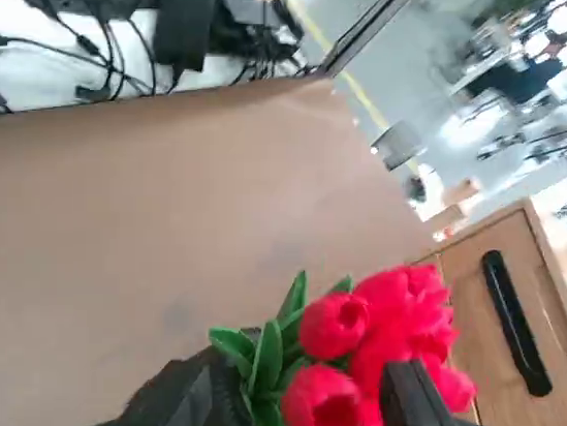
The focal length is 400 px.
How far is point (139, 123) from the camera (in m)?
0.582
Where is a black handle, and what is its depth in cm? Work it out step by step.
Position in the image: (517, 331)
Edges: (487, 253), (541, 396)
Size in pixels = √((541 - 487)² + (396 - 253)²) = 153 px
Physical size ≈ 20.1 cm
Distance = focal length · physical size / size in pixels = 400 · 20.1 / 153 = 52.5 cm
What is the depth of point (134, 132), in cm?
56.9
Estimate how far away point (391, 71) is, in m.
4.118
